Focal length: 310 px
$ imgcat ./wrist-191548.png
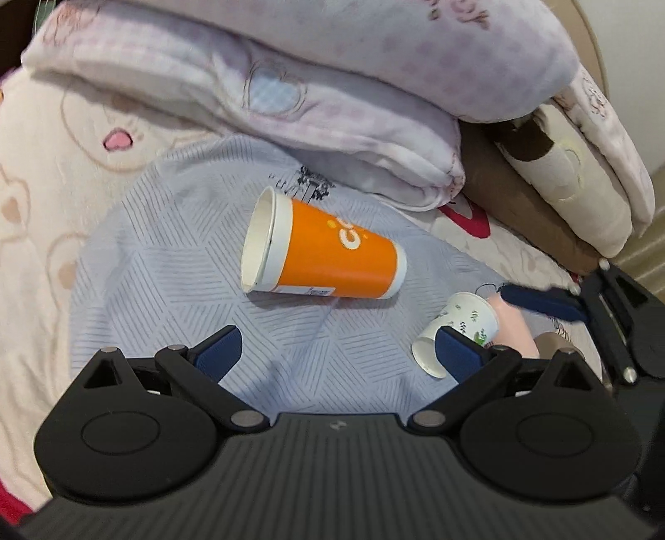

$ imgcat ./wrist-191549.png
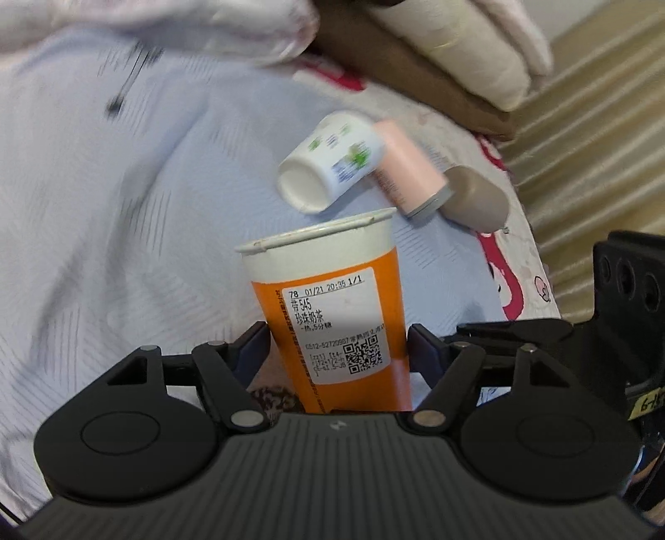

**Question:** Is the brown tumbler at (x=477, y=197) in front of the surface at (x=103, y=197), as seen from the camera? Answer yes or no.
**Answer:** no

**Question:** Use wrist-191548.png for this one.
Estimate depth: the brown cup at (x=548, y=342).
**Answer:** 36.8 cm

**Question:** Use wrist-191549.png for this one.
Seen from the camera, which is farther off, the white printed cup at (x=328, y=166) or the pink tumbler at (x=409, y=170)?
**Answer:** the pink tumbler

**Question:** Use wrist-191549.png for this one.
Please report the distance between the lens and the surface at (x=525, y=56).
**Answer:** 50.8 cm

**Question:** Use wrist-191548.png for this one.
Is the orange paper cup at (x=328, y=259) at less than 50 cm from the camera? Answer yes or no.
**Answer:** yes

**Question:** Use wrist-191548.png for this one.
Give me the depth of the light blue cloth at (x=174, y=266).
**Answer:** 23.9 cm

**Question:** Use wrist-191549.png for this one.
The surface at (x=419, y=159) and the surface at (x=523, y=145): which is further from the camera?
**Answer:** the surface at (x=523, y=145)

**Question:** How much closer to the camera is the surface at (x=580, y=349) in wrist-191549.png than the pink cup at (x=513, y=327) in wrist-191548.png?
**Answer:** 20.1 cm

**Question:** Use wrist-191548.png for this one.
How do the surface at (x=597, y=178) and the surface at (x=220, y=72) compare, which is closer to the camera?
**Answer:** the surface at (x=220, y=72)

